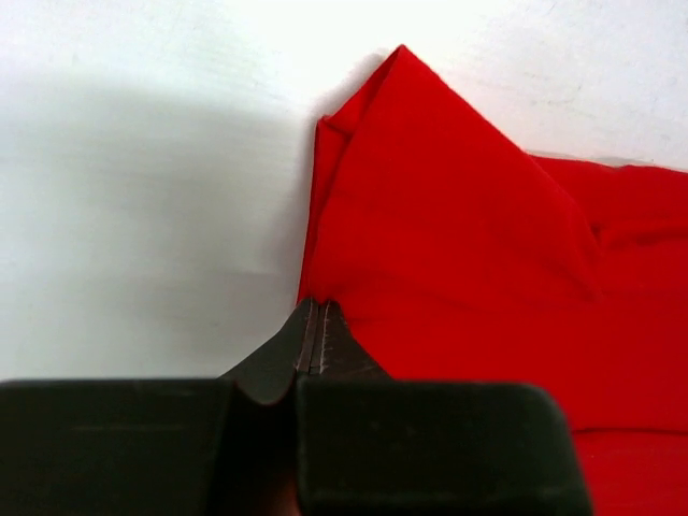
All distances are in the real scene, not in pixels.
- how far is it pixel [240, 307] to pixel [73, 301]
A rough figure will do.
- Just about 64 mm.
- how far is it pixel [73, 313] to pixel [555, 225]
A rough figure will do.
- Just about 198 mm.
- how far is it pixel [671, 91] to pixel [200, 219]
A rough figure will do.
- Just about 199 mm.
